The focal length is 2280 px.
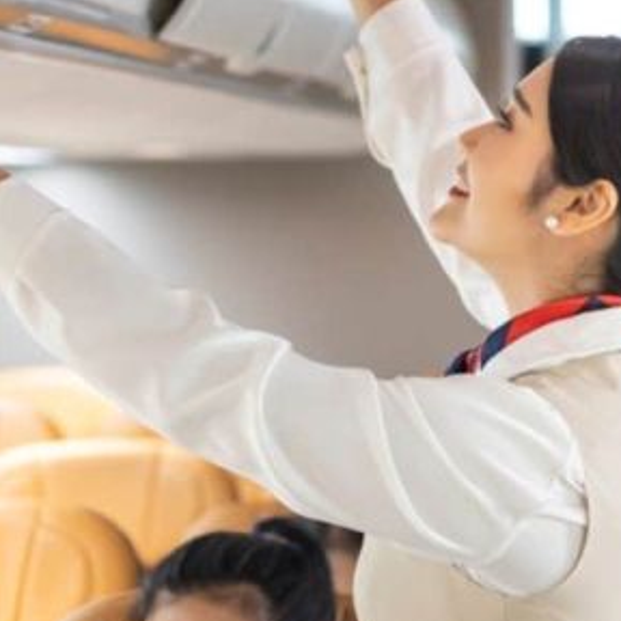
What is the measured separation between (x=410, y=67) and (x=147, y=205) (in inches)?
199

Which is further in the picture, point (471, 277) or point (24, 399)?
point (24, 399)

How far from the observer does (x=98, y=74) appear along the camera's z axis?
4.06 metres

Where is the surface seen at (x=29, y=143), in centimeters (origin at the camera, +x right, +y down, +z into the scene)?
(-73, -44, 599)

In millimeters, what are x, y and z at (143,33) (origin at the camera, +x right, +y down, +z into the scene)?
(-281, -466, 3844)

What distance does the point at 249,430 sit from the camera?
2.01 meters

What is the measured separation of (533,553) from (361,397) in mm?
297

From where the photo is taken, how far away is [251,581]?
356cm

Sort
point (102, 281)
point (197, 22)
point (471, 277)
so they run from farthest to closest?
point (197, 22), point (471, 277), point (102, 281)

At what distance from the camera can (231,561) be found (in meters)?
3.58

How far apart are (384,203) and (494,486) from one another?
6.15 m

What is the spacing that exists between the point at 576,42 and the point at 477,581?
0.60 metres

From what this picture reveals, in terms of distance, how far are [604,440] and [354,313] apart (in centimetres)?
597

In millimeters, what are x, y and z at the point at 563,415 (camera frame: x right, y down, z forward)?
(255, 105, 2285)

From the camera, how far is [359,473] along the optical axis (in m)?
2.04

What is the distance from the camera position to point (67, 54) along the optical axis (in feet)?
12.0

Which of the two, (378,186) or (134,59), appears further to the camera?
(378,186)

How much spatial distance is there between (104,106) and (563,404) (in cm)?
276

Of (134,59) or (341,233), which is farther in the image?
(341,233)

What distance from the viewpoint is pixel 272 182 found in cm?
824

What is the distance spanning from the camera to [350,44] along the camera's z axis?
5427mm

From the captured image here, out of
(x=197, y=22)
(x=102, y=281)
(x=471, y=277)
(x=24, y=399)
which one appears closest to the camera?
(x=102, y=281)

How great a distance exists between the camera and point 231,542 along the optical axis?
363 cm
